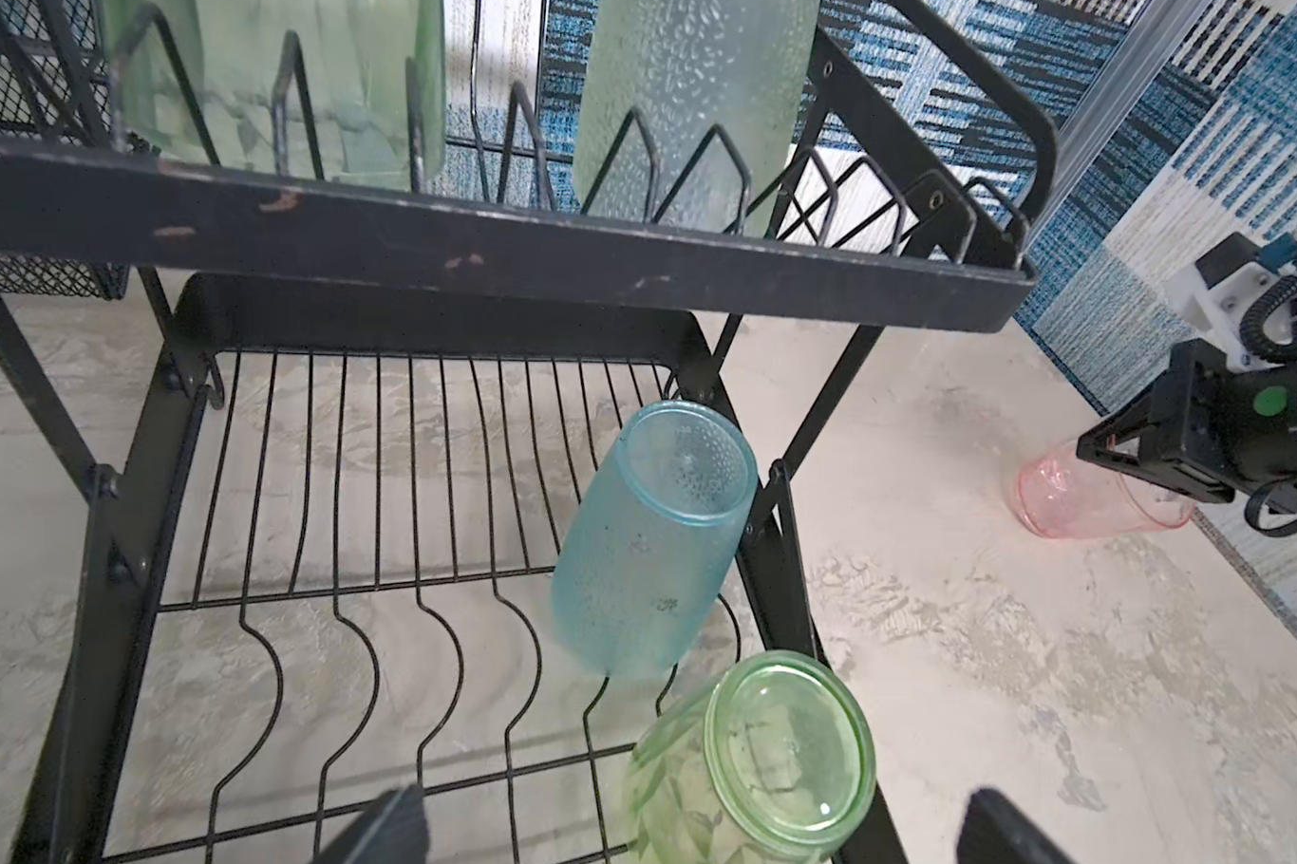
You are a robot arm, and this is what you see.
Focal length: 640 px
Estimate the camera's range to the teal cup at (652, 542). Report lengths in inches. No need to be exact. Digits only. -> 10
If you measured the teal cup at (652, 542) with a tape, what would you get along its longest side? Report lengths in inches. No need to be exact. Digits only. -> 5
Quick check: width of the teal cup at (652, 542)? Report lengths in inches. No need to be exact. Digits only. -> 3
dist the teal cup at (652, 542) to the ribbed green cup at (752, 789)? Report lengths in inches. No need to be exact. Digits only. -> 3
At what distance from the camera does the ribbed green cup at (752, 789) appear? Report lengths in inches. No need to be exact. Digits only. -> 8
